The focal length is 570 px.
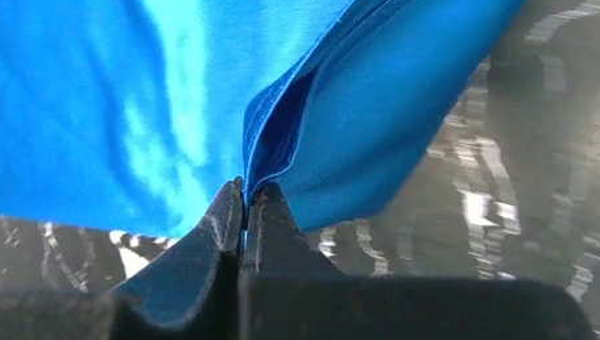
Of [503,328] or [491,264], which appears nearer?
[503,328]

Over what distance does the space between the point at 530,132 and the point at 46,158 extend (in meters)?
0.261

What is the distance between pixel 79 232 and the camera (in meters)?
0.347

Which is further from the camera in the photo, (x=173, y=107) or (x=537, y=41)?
(x=173, y=107)

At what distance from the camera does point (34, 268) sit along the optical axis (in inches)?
14.72

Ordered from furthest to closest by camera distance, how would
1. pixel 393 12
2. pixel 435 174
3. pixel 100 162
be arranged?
pixel 100 162
pixel 435 174
pixel 393 12

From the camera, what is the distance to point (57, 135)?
0.323m

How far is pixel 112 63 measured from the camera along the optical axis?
0.292 m

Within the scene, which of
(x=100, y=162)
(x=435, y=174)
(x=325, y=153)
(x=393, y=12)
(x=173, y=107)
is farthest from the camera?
(x=100, y=162)

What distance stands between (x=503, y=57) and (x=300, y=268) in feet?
0.560

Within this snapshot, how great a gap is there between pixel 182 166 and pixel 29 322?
0.271m

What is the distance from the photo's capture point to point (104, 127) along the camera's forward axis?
0.308 meters

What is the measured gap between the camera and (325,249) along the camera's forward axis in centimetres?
28.7

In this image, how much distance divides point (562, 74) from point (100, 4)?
0.217m

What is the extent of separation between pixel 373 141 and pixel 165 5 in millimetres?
122

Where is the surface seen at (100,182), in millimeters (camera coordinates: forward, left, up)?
(322, 113, -7)

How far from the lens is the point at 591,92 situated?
22.0 centimetres

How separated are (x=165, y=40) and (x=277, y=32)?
6.0cm

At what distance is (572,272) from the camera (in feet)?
0.810

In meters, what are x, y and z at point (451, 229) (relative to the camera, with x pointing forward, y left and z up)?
(0.260, -0.067, -0.026)

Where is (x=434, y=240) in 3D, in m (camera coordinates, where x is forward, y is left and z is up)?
(0.265, -0.061, -0.032)

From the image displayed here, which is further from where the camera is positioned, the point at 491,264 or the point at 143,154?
the point at 143,154

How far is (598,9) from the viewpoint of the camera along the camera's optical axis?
0.686 ft
